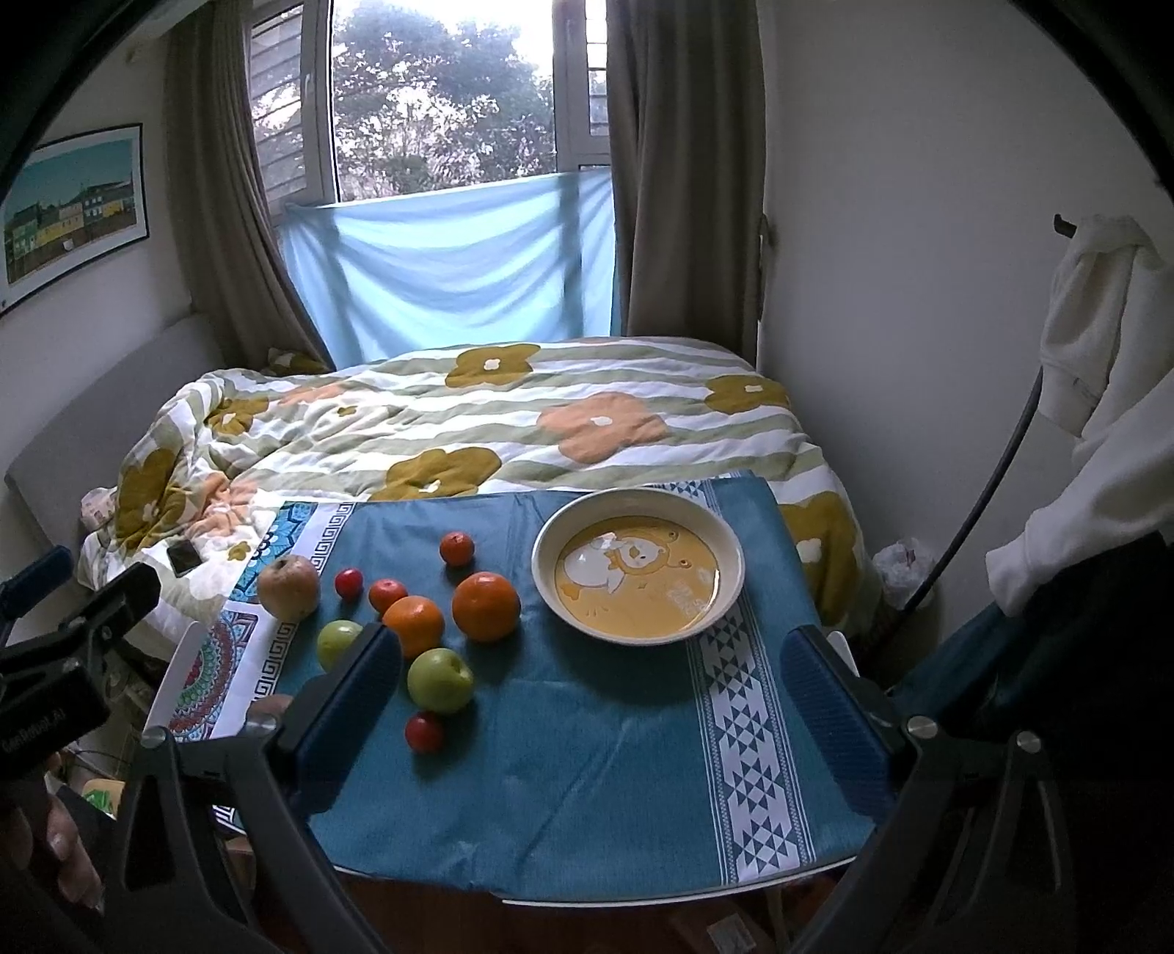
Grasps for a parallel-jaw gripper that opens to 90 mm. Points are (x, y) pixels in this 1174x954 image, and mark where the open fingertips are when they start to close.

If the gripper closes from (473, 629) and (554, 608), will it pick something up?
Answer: No

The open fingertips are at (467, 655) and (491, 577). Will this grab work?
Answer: Yes

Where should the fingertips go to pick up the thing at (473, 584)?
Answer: [[453, 640], [520, 591]]

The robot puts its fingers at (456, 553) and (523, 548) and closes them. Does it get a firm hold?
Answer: No

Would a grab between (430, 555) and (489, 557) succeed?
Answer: Yes

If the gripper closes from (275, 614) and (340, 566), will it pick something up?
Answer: No

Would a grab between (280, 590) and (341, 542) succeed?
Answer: No

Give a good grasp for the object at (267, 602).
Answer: [[259, 615], [322, 567]]

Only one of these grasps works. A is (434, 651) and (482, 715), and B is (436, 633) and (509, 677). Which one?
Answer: A

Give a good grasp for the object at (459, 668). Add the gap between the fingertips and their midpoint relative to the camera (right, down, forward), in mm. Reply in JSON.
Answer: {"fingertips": [[402, 676], [484, 718]], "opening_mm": 83, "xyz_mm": [-118, 157, 322]}

